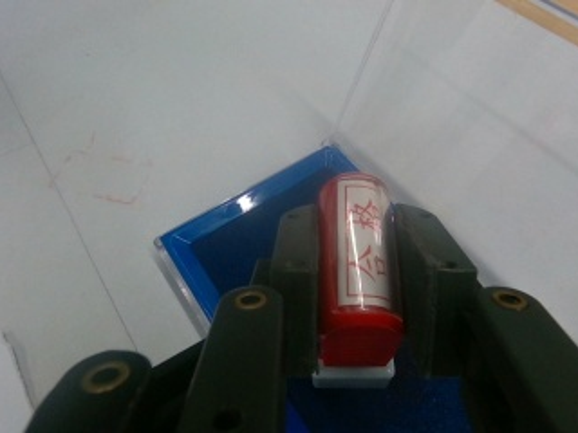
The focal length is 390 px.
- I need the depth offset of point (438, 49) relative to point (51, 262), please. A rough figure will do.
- 7 cm
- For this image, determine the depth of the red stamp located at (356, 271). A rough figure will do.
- 9 cm
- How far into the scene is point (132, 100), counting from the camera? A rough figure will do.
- 22 cm
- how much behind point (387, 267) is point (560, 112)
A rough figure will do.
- 11 cm
